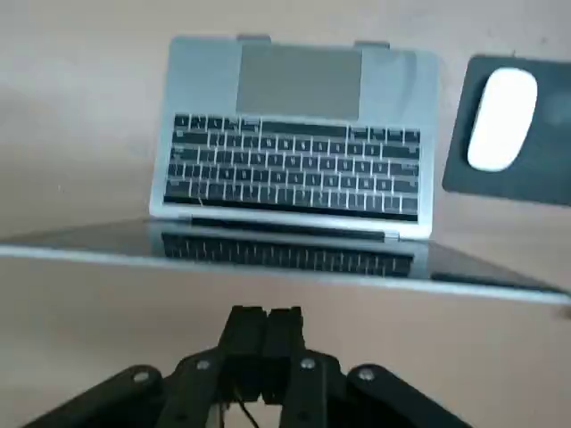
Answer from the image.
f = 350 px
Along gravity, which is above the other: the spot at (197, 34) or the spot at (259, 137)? The spot at (259, 137) is higher.
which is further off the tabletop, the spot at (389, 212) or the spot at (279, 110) It's the spot at (389, 212).
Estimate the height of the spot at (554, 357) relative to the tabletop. Its height is 0.000m.
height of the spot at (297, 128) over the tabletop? Its height is 0.054m.
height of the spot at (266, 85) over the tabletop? It's 0.039m up.
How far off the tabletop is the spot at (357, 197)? Its height is 0.078m.
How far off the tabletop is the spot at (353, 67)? Its height is 0.030m.
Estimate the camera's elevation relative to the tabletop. It's 0.445m up.
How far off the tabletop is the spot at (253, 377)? It's 0.351m up.
